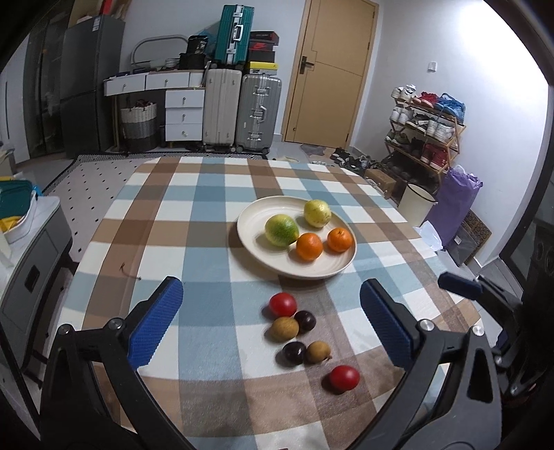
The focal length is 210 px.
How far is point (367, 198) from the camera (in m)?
0.554
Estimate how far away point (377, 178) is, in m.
1.546
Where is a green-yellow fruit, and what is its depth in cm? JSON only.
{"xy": [280, 230], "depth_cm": 30.7}
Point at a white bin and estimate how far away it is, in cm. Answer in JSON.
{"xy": [418, 204], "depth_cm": 115.4}
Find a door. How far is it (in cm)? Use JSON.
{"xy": [329, 69], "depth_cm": 198.3}
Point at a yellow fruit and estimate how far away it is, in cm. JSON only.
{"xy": [317, 213], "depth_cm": 36.4}
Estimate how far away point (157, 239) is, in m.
0.301
